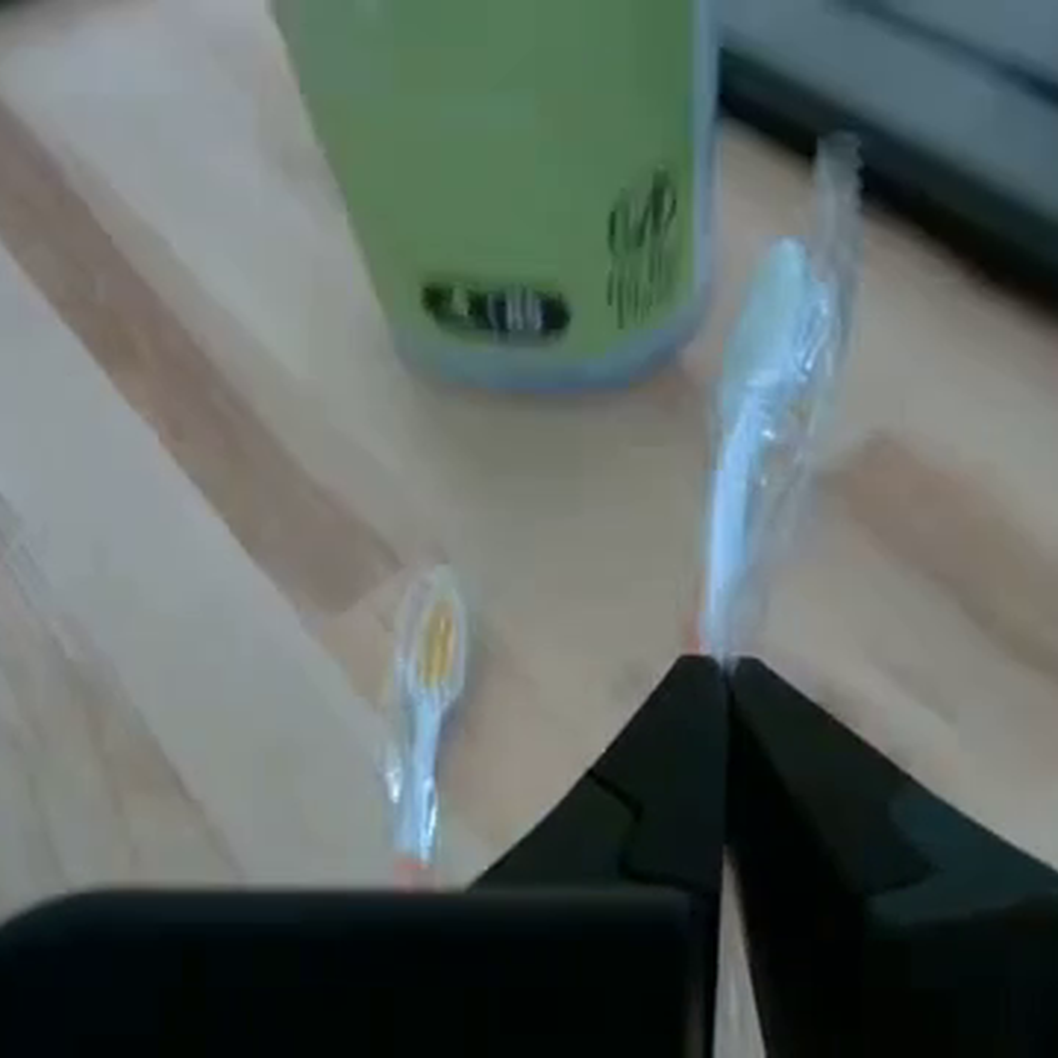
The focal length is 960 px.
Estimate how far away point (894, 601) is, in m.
0.242
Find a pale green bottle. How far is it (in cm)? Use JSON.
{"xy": [515, 113], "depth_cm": 20.5}
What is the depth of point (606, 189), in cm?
22.8
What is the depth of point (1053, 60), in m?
0.372
